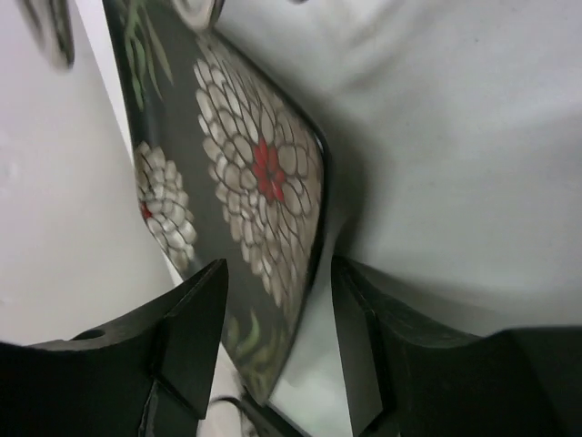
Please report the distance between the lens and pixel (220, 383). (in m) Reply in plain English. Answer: That's 0.381m.
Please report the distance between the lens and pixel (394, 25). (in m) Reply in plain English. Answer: That's 0.091m.
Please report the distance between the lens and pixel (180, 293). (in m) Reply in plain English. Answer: That's 0.105m.
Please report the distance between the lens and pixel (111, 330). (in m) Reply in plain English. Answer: That's 0.078m.
